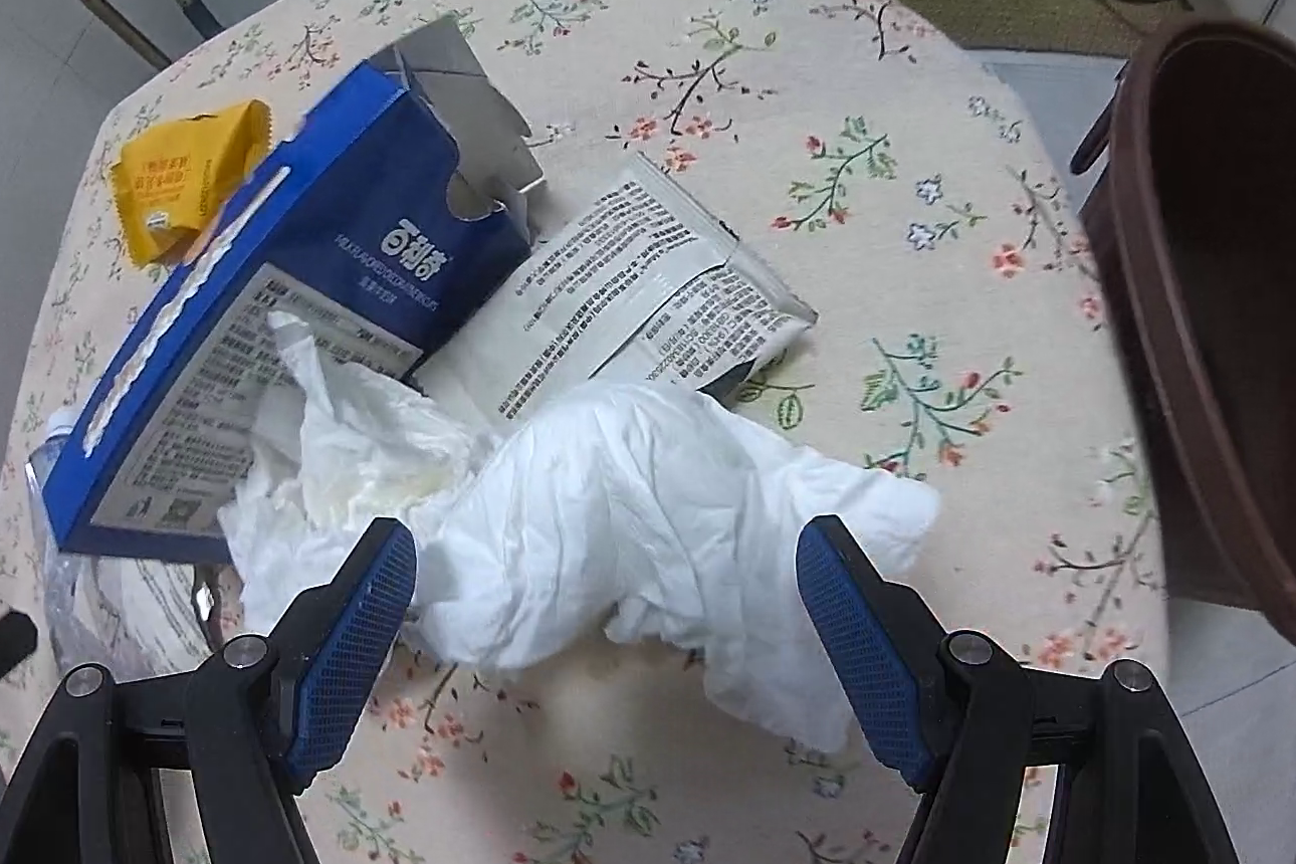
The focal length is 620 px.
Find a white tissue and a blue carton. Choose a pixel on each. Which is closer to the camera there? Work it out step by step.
White tissue: at (645, 502), depth ≈ 11.7 cm
Blue carton: at (372, 226), depth ≈ 14.1 cm
Comparison: 11.7 < 14.1
Closer: white tissue
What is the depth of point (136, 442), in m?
0.121
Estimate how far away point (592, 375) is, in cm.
17.1
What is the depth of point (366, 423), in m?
0.148
